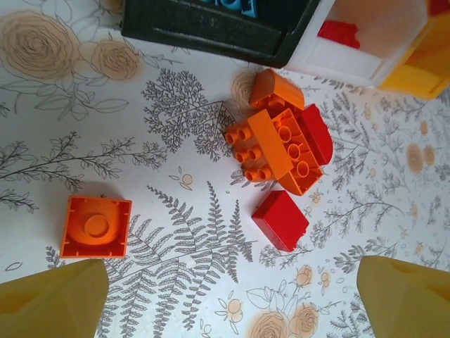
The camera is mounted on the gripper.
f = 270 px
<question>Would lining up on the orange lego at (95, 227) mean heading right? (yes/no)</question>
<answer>no</answer>
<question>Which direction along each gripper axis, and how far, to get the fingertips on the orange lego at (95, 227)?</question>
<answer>7.3cm left; 2.0cm down; 4.9cm forward</answer>
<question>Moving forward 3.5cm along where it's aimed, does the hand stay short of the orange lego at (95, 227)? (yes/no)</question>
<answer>yes</answer>
